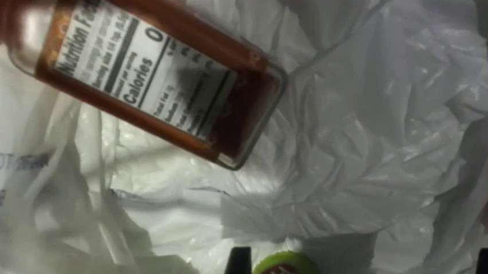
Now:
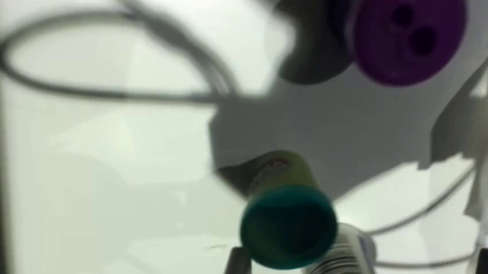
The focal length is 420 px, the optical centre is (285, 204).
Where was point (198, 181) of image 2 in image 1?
out of view
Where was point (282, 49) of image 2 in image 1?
out of view
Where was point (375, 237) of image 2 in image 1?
out of view
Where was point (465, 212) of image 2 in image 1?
hidden
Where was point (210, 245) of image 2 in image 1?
out of view
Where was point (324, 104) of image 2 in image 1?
out of view
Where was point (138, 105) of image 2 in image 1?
out of view
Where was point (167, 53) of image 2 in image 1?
out of view
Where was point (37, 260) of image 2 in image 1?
out of view
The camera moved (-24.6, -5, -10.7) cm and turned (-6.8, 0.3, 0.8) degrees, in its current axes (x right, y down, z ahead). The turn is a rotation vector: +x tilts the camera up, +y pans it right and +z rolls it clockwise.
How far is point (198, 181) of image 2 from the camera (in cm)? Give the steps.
Same point in image 1: out of view, so can't triangulate
Estimated depth ≈ 25.2 cm
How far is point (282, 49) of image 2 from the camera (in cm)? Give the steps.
Same point in image 1: out of view, so can't triangulate
Estimated depth ≈ 21.3 cm
